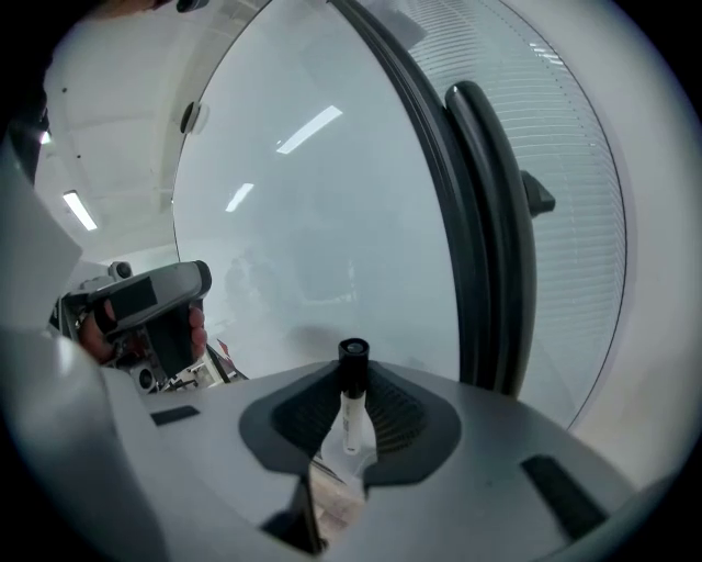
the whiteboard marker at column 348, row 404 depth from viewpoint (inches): 4.1
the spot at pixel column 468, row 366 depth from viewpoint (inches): 3.6
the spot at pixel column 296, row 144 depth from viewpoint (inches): 4.7
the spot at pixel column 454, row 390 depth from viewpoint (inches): 2.3
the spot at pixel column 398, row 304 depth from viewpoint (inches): 4.4
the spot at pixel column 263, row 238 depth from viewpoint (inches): 6.8
